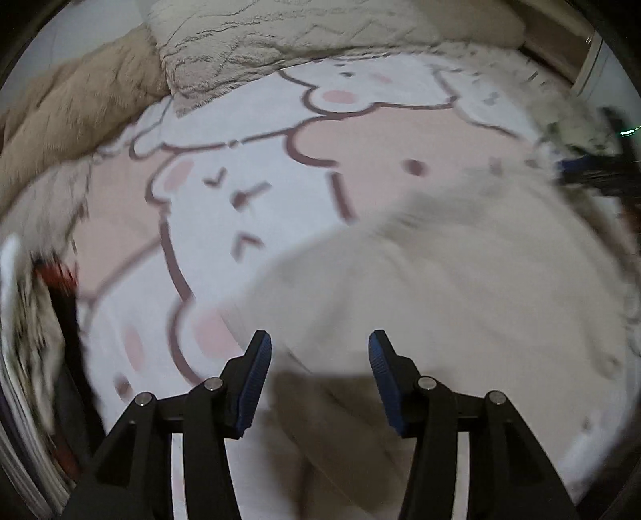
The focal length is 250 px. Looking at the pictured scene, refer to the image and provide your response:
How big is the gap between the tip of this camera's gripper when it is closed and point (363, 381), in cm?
7.2

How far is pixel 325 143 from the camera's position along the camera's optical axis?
25.7cm

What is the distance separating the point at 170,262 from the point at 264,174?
0.137 m

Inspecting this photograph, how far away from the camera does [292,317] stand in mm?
194

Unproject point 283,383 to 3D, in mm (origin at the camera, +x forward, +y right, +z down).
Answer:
(175, -26, 86)

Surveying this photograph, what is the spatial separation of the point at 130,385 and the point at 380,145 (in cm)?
38.4

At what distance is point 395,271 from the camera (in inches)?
7.89

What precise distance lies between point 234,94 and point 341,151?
248 millimetres

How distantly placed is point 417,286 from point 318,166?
15.9 centimetres

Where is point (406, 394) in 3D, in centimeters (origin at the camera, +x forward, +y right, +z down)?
(7.3, 3.1, 4.2)

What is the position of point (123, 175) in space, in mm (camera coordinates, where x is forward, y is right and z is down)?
(274, -309, -156)

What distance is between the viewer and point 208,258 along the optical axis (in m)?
0.217

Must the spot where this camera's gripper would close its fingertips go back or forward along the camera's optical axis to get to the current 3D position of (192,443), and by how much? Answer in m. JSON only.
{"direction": "back", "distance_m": 0.082}

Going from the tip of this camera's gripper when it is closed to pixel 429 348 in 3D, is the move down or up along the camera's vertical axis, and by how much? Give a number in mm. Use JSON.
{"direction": "down", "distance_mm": 26}

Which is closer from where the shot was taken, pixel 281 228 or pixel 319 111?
pixel 281 228

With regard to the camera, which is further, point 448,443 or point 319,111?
point 319,111

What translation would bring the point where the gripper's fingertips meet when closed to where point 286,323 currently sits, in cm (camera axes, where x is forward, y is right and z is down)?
(6.2, -2.5, 0.6)

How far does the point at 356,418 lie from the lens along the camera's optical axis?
16.1 centimetres

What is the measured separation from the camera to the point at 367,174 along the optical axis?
0.779ft

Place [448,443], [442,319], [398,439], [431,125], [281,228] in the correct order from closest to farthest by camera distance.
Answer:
[448,443], [398,439], [442,319], [281,228], [431,125]

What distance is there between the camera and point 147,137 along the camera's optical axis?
302 millimetres

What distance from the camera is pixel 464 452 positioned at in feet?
0.448

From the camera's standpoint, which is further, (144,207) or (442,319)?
(144,207)

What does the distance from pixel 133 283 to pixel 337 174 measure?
252mm

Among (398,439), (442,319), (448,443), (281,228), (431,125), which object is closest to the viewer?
(448,443)

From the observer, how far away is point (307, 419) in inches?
6.45

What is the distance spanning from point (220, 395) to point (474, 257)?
0.755 feet
